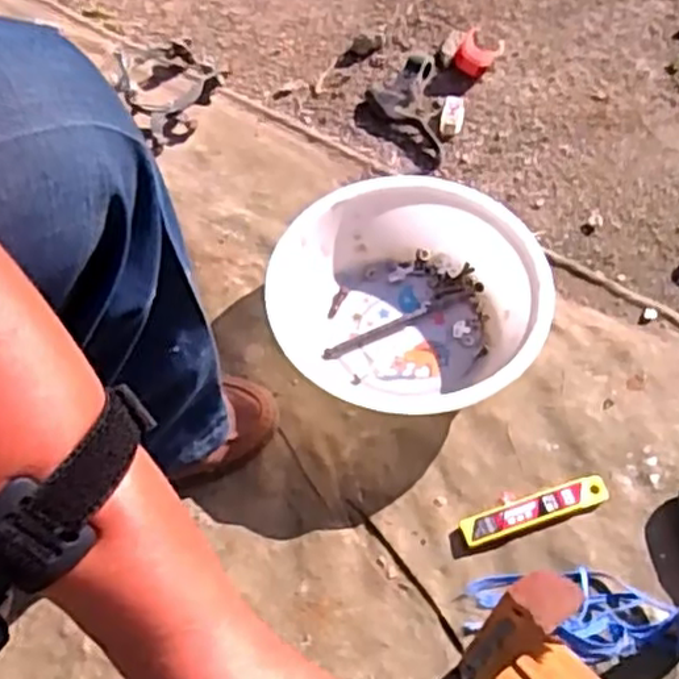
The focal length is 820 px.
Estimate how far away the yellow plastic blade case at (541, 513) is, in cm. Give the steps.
Opposite edges: (460, 538), (607, 487)
Actual size ≈ 13.6 cm
Apparent size = √((607 - 460)² + (538 - 487)²) = 156 px
Distance from the camera = focal length · actual size / apparent size = 820 · 13.6 / 156 = 71.5 cm
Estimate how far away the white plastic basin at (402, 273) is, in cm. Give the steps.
Opposite edges: (263, 295), (556, 295)
Actual size ≈ 27.7 cm
Apparent size = 556 - 263 = 293 px
Distance from the camera = focal length · actual size / apparent size = 820 · 27.7 / 293 = 77.5 cm
